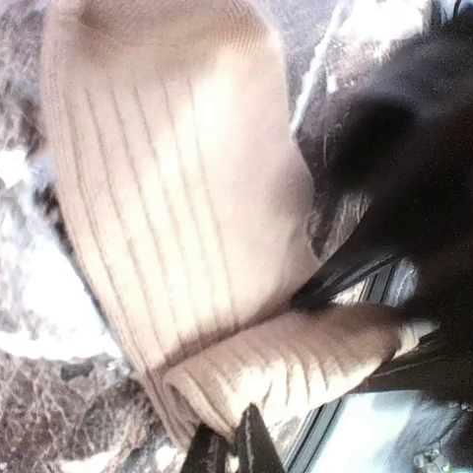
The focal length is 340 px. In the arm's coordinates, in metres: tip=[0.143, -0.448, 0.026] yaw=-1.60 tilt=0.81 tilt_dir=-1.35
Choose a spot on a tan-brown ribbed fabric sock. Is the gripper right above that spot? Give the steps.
Tan-brown ribbed fabric sock: pixel (185, 187)
Going straight down, the gripper lands at: (203, 398)
Offset right in the image ≈ -0.003 m
Offset up in the image ≈ 0.067 m
Image right, in the arm's axes = (cos(yaw), sin(yaw)) = (cos(-1.60), sin(-1.60)) = (-0.029, -1.000)
Image up, in the arm's axes = (-sin(yaw), cos(yaw)) = (1.000, -0.029)
Move = offset right * image right + offset up * image up = -0.003 * (-0.029, -1.000) + 0.067 * (1.000, -0.029) = (0.067, 0.001) m
Goal = tip + move = (0.143, -0.448) + (0.067, 0.001) = (0.210, -0.447) m
Length of the move = sqrt(0.067^2 + 0.001^2) = 0.067 m
Lined up (within 0.02 m)? 0.067 >= 0.02, so no
